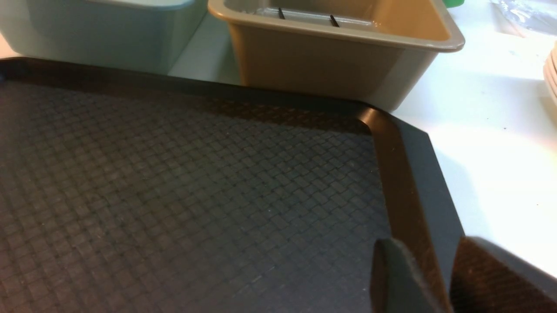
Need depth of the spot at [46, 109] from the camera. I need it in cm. 32.3 centimetres
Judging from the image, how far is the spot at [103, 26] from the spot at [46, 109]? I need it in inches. 3.4 inches
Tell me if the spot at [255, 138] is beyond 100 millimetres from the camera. yes
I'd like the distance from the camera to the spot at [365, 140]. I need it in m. 0.338 metres
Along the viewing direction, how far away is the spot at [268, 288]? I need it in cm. 22.5 centimetres
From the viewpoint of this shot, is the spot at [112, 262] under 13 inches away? yes
